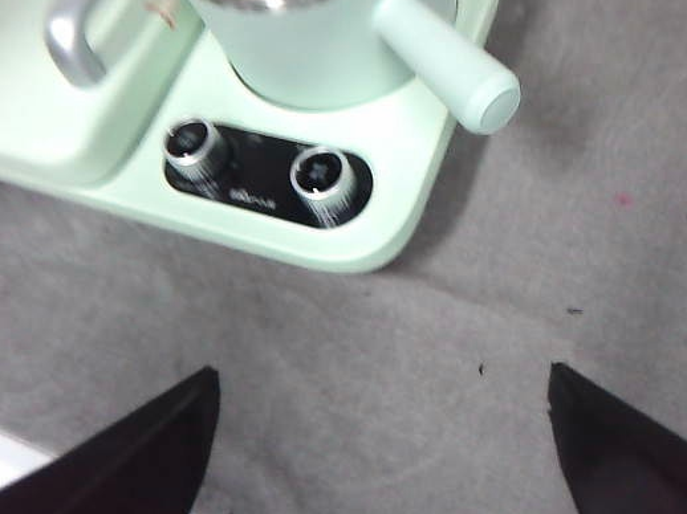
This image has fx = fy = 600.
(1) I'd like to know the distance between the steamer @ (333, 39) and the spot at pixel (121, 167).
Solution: 16.2cm
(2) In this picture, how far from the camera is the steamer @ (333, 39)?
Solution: 30.3cm
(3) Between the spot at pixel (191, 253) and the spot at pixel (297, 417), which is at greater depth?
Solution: the spot at pixel (191, 253)
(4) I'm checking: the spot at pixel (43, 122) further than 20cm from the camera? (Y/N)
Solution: Y
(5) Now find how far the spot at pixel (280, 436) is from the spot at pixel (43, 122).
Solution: 23.1cm
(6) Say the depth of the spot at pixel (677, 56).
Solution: 37.7cm
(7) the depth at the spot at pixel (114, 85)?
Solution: 36.6cm
